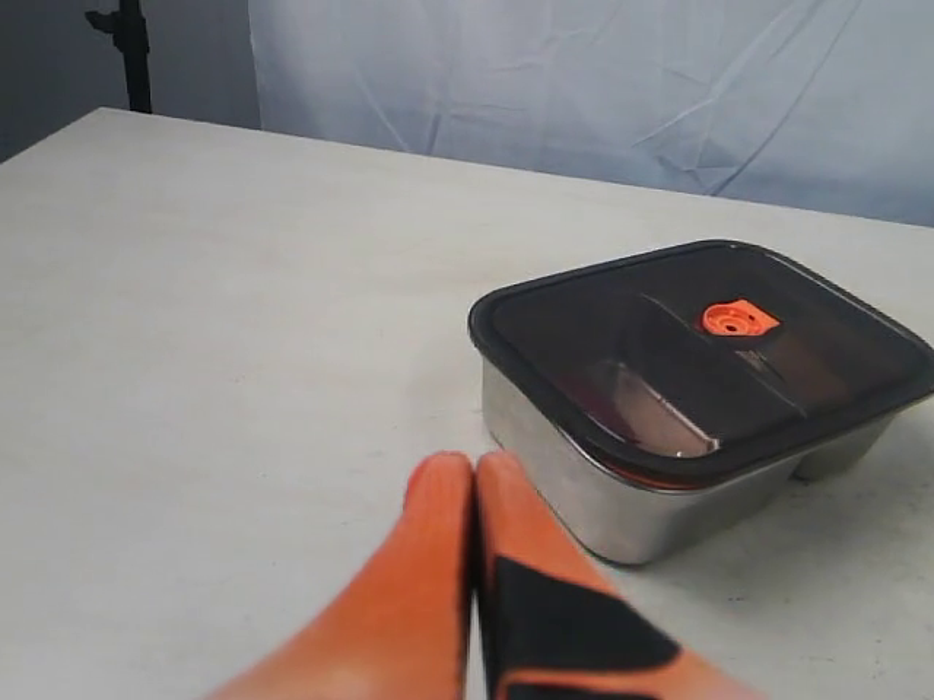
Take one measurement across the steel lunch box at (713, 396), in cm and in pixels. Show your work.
True size ≈ 14.5 cm
Edges: (645, 254), (765, 502)
Size in the image = √((765 − 645)² + (502 − 254)²) = 276 px
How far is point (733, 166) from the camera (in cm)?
70.5
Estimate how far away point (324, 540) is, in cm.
31.7
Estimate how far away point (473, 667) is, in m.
0.273
